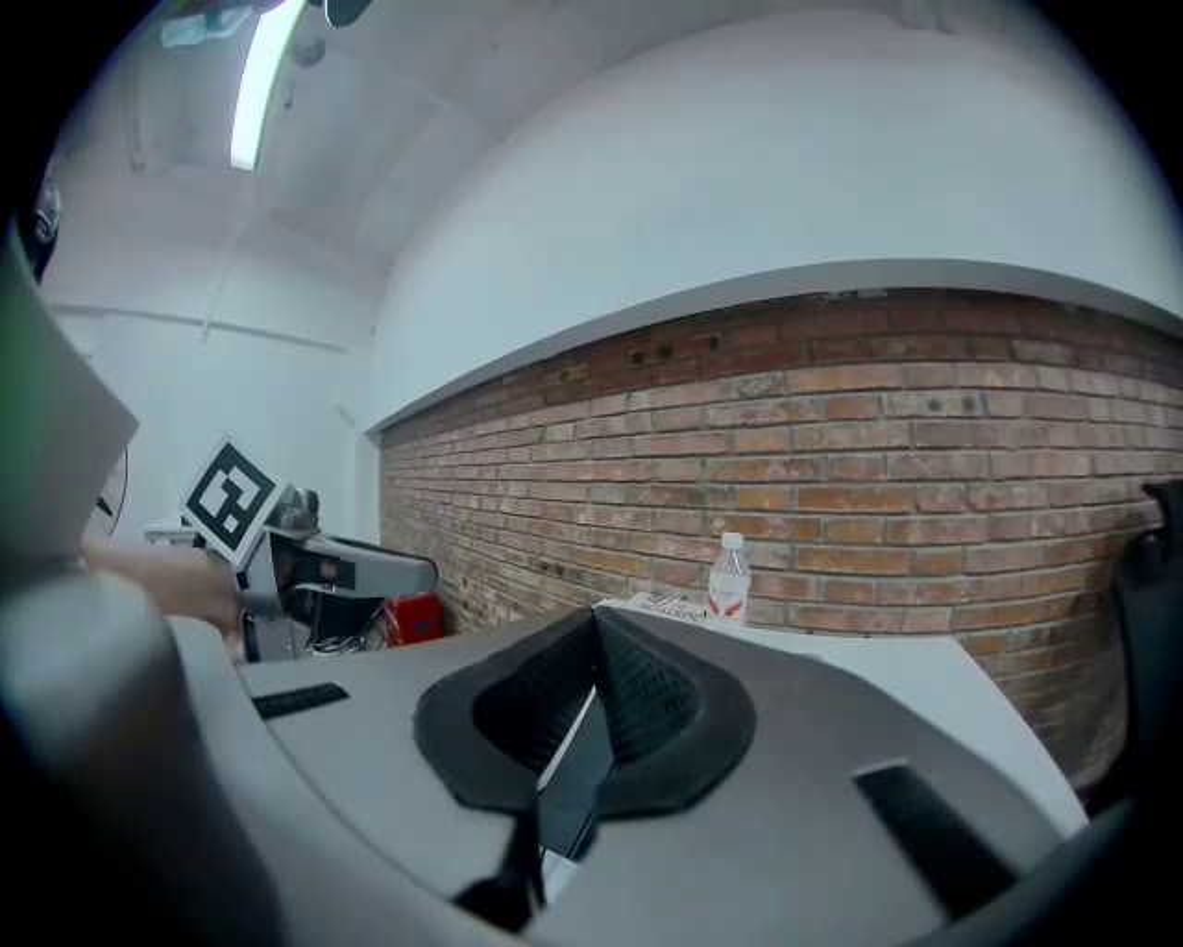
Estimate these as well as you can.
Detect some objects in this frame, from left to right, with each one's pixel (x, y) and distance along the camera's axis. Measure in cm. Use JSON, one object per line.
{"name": "red box", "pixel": [411, 618], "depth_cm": 102.7}
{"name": "clear plastic bottle", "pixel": [727, 602], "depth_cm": 36.7}

